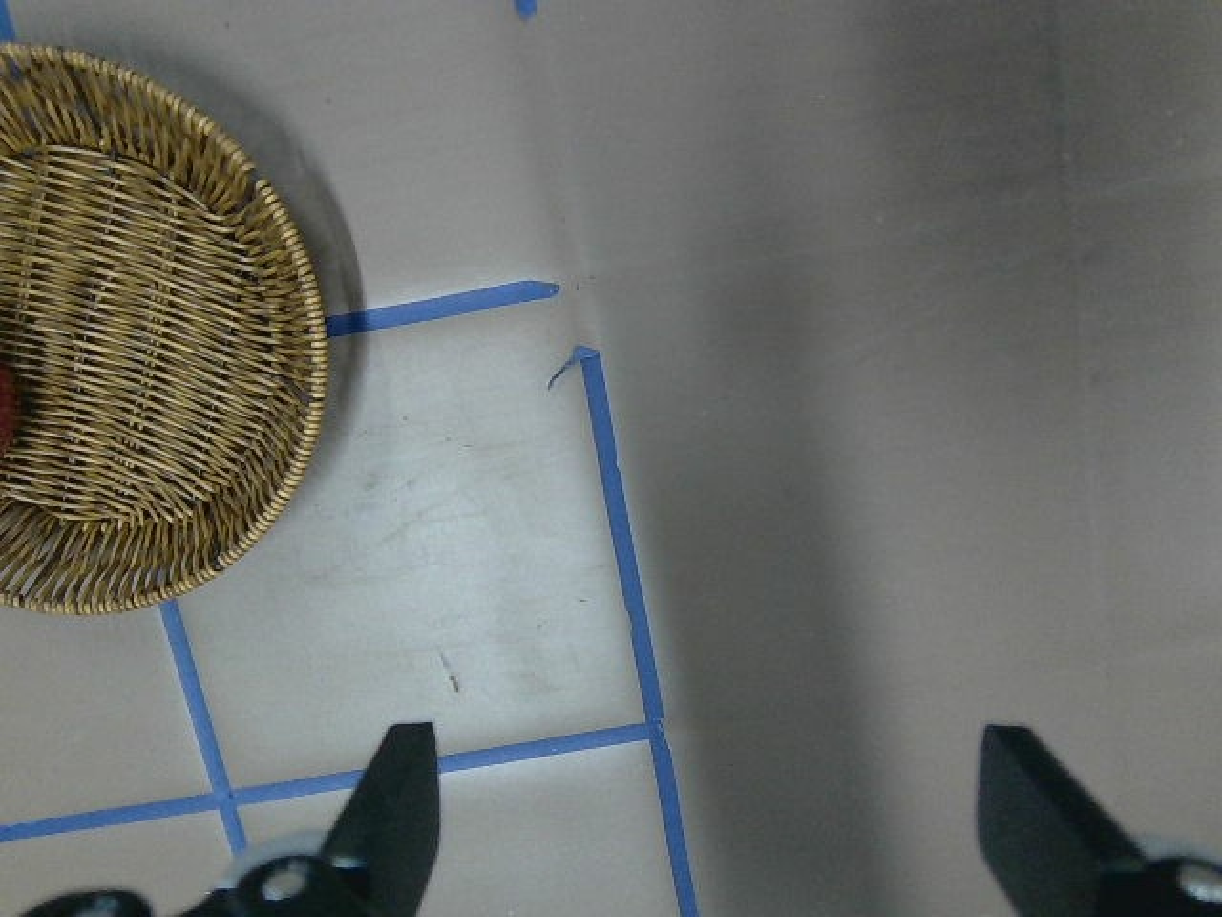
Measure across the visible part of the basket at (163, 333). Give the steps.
Real size: about 22.4 cm
Edge pixels: (163, 88), (163, 598)
Size in the image = 598 - 88 = 510 px
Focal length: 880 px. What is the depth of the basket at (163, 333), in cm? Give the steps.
Depth = focal length * real size / size in the image = 880 * 22.4 / 510 = 38.7 cm
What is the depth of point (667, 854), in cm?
48.0
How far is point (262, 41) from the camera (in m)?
0.401
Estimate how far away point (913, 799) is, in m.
0.475
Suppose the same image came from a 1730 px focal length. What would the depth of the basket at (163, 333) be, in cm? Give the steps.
Depth = focal length * real size / size in the image = 1730 * 22.4 / 510 = 76.0 cm
